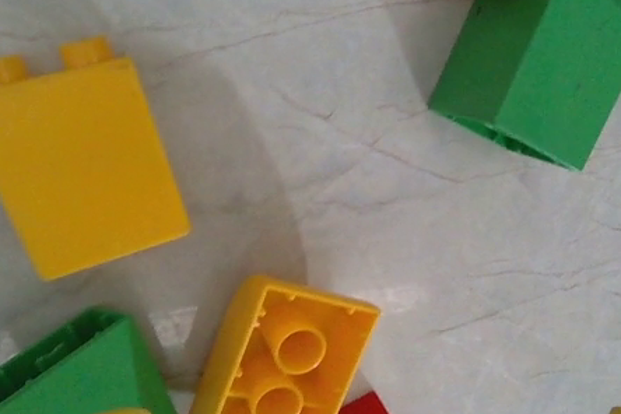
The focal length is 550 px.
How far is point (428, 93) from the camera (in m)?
0.15
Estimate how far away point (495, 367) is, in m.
0.19
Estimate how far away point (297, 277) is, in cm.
15.1
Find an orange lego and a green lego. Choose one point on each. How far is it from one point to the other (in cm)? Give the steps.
Orange lego: at (291, 340), depth ≈ 13.7 cm
Green lego: at (548, 45), depth ≈ 12.2 cm
Offset in the image plane ≈ 9.1 cm
Depth offset = 13.7 − 12.2 = 1.5 cm
Straight-line distance = √(offset in the image plane² + depth offset²) = √(9.1² + 1.5²) = 9.2 cm
